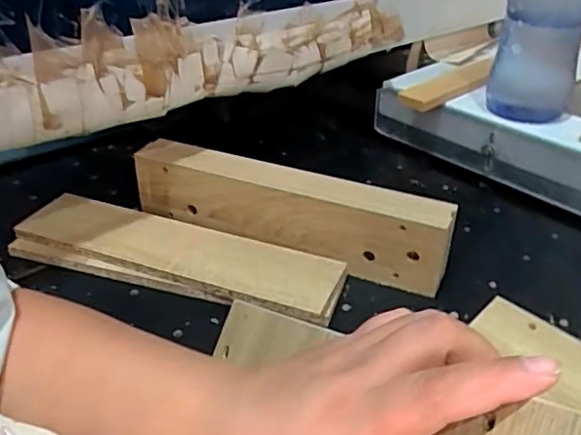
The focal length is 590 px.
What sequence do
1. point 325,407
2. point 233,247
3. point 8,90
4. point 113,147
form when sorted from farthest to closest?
1. point 113,147
2. point 233,247
3. point 8,90
4. point 325,407

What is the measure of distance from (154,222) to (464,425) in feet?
1.787

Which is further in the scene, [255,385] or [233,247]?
[233,247]

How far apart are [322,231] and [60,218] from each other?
0.319 meters

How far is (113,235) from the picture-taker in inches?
26.72

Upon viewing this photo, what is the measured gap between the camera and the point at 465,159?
837 millimetres

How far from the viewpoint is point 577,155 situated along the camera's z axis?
70.0 cm

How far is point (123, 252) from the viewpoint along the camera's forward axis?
657mm

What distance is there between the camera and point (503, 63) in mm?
789

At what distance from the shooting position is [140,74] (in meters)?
0.610

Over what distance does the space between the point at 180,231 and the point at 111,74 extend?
0.642 ft

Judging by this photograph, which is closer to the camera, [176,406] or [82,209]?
[176,406]

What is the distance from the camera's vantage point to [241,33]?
0.700 m

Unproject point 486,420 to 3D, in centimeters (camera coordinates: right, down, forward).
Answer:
(7.1, 7.4, 21.4)

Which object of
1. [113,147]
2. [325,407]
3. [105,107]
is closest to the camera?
[325,407]

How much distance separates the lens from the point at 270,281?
23.99 inches

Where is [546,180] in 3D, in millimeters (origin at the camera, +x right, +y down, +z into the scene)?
(329, -47, 752)

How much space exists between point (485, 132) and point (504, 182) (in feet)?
0.245

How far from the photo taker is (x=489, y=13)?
3.299 ft

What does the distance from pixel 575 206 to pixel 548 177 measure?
4.9cm

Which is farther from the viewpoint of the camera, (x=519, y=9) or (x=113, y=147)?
(x=113, y=147)

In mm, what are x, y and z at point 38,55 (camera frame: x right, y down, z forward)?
(-228, -147, 538)

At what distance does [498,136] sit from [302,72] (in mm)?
277
